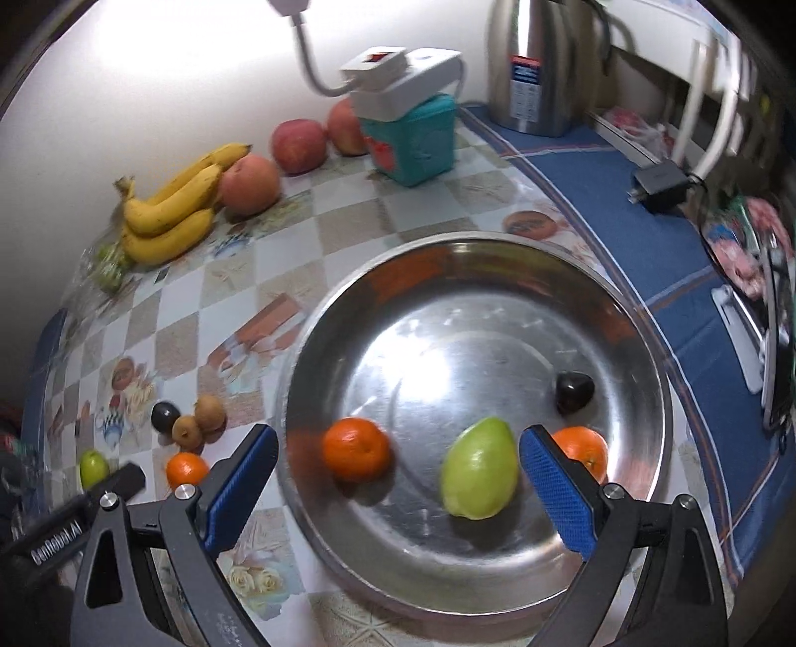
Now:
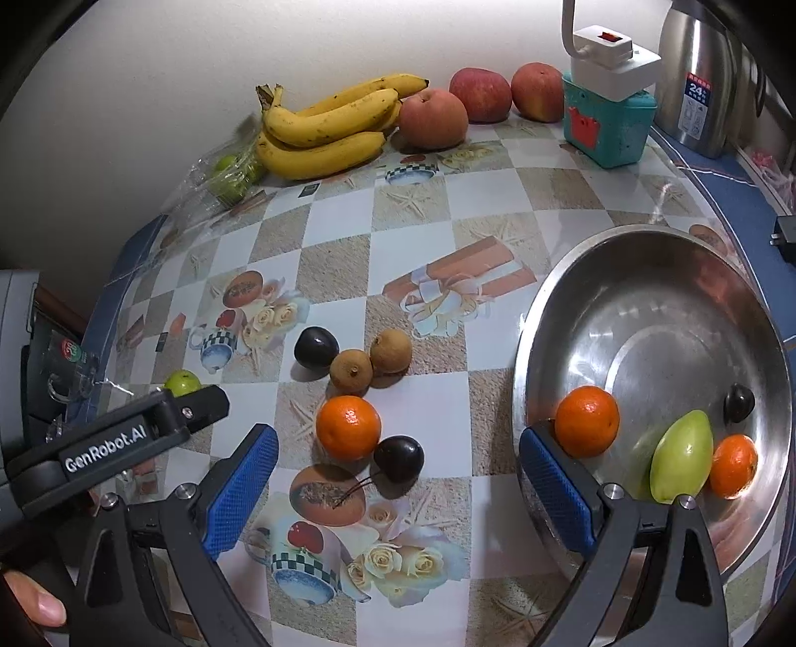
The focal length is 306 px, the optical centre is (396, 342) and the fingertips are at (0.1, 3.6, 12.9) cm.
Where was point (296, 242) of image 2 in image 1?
[152, 327]
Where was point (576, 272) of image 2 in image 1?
[334, 312]
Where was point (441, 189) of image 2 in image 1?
[251, 256]
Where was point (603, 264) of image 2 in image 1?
[370, 294]
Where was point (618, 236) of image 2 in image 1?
[385, 262]
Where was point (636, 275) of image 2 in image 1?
[422, 290]
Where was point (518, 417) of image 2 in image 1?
[283, 456]
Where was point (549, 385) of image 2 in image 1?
[326, 420]
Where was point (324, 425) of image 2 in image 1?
[170, 478]
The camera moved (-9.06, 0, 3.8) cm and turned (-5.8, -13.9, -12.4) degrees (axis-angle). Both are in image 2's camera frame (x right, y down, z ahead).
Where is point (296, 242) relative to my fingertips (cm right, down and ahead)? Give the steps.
Match in image 1: (152, 327)
Lens distortion: too large to triangulate
Estimated depth ≈ 26.4 cm
Right of the camera ≈ -9.3 cm
Down from the camera ≈ -9.3 cm
Offset = (right, down, depth) - fingertips = (-9.3, -9.3, 26.4) - (0.1, 3.6, 12.9) = (-9.4, -12.9, 13.5) cm
Is that point where the fingertips would close? no
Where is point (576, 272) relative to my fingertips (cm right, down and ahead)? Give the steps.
Match in image 1: (334, 312)
Lens distortion: too large to triangulate
Estimated depth ≈ 15.2 cm
Right of the camera ≈ 10.5 cm
Down from the camera ≈ -4.1 cm
Offset = (right, down, depth) - fingertips = (10.5, -4.1, 15.2) - (0.1, 3.6, 12.9) = (10.4, -7.7, 2.3) cm
Is that point where the fingertips would close? no
